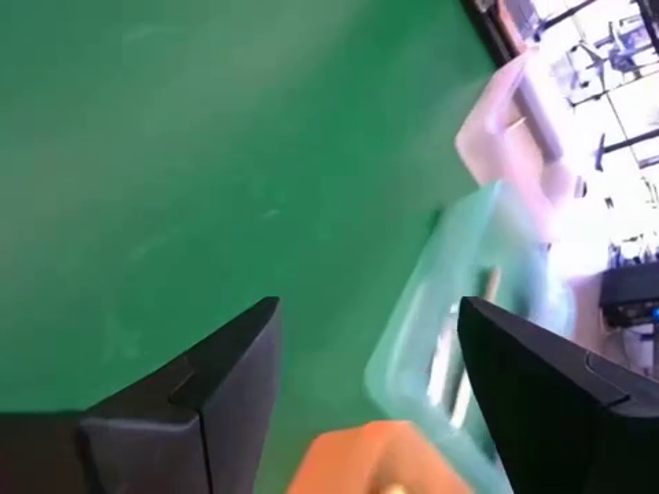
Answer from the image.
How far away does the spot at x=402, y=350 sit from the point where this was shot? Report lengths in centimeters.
33.5

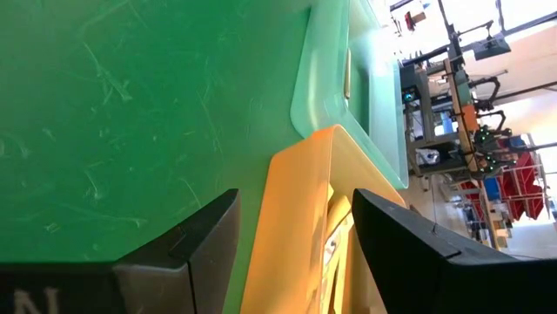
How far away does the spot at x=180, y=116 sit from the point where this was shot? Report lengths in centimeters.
19.5

